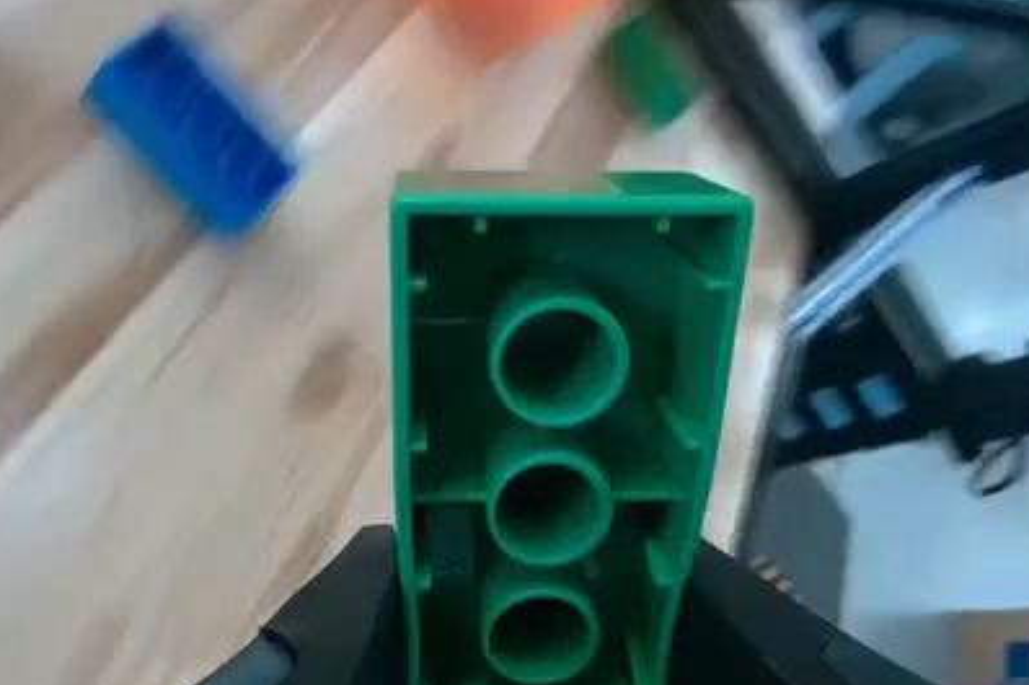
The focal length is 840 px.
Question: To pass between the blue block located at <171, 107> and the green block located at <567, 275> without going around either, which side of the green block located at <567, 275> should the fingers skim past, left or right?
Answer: Left.

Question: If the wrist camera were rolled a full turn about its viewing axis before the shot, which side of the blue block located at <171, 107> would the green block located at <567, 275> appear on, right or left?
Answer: Right.

